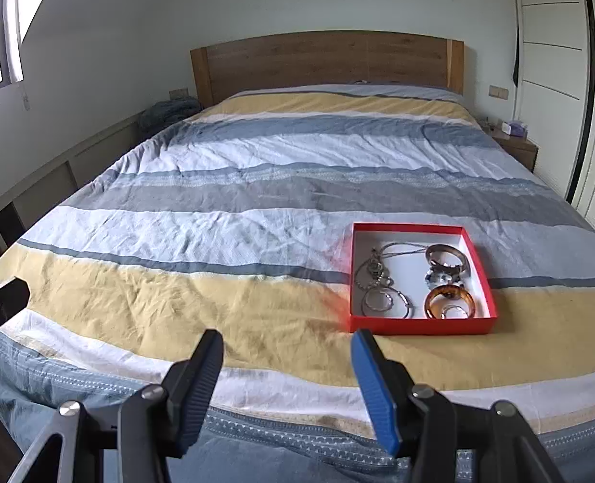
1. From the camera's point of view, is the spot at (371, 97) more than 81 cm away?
Yep
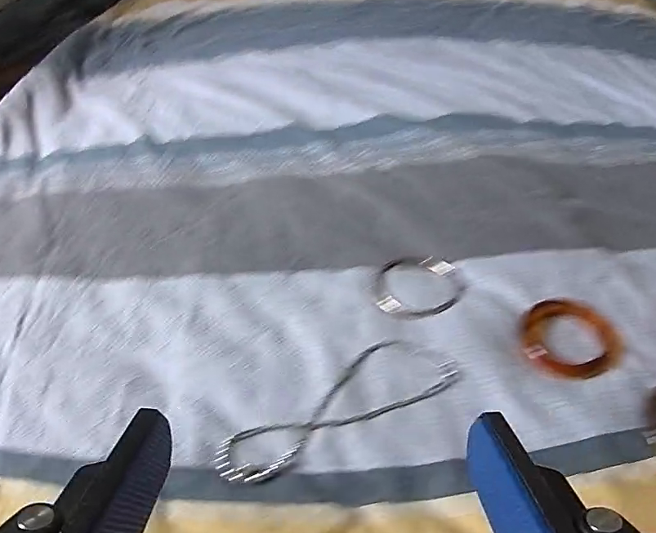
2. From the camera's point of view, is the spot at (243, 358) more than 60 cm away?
Nope
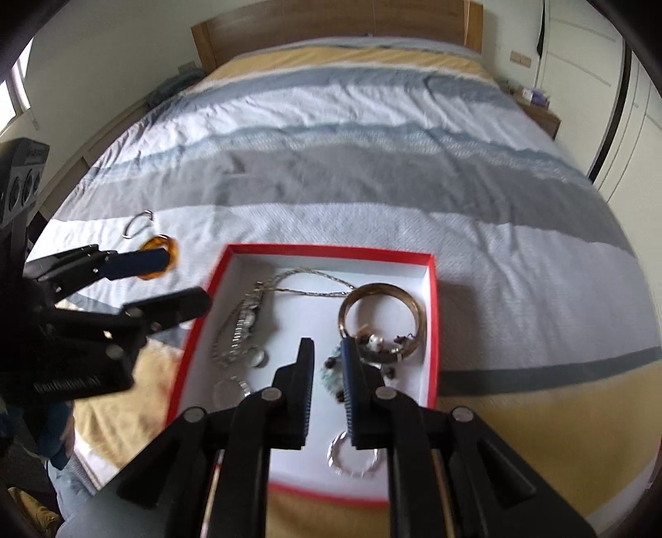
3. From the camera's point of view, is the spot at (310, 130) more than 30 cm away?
Yep
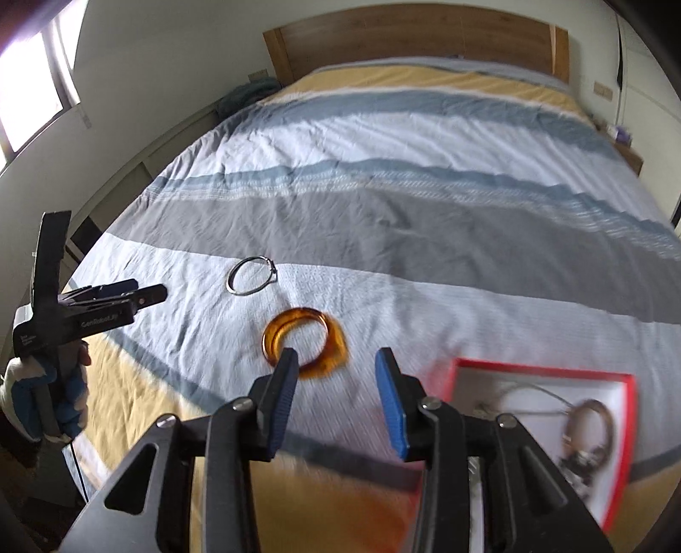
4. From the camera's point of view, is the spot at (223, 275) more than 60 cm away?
Nope
